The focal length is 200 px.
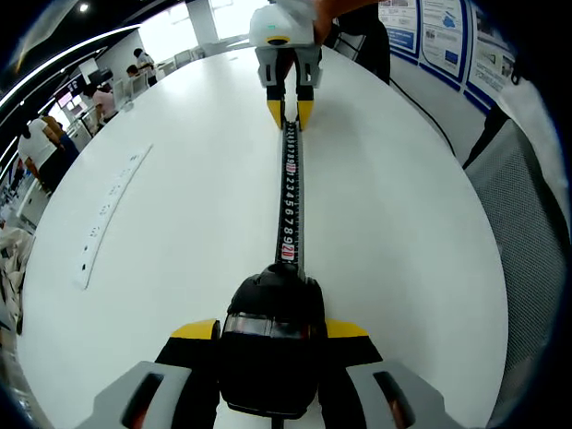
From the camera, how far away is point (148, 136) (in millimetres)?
349

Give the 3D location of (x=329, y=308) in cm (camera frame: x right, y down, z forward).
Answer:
(3.5, 7.4, 14.0)

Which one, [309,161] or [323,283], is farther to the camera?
[309,161]

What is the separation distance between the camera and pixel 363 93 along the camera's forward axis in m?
0.379

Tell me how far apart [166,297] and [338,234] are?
17.5 centimetres

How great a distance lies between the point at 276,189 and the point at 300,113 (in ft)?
0.415

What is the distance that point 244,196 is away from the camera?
21.1 cm

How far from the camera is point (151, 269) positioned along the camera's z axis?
166 mm

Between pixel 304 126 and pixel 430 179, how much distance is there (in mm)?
202

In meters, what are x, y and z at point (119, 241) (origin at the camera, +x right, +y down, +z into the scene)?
(-0.222, 0.032, 0.190)

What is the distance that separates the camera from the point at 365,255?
0.536 feet

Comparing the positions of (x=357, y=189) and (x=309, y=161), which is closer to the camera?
(x=357, y=189)

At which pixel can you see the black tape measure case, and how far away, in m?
(271, 366), 0.057 m

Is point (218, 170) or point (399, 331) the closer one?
point (399, 331)

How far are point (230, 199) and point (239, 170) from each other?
0.156 feet

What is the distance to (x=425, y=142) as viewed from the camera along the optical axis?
263mm

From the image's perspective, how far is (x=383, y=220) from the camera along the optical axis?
0.182 metres

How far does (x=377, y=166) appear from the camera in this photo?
22.7 centimetres
